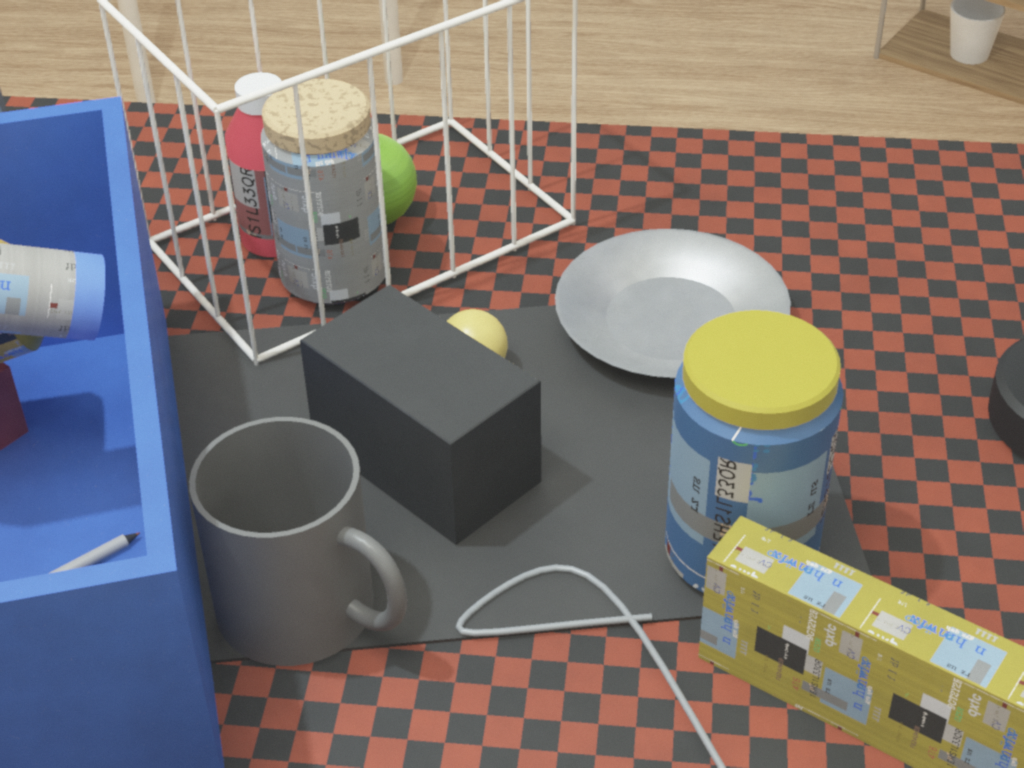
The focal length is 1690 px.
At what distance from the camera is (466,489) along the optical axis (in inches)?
36.42

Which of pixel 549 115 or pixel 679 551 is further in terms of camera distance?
pixel 549 115

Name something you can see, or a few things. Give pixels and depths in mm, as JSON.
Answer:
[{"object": "plate", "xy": [660, 294], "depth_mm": 1101}]

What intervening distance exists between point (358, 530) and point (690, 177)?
0.48 metres

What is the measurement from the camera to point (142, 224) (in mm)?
984

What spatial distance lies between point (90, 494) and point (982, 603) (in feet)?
1.66

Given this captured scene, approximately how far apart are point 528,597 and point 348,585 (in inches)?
4.15

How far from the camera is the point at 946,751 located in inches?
31.95

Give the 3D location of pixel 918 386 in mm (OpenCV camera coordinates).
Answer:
(251, 2, 1041)

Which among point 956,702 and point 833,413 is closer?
point 956,702

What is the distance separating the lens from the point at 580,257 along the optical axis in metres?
1.11

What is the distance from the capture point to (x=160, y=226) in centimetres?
117.7

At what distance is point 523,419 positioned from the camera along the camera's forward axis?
3.064 feet

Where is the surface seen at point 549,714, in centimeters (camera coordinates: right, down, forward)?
(1.9, 16.9, 86.2)

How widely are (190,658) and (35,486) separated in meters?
0.28

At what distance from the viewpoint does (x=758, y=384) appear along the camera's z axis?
0.83 meters

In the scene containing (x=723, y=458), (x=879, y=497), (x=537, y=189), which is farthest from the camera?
(x=537, y=189)

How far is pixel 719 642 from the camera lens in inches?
34.18
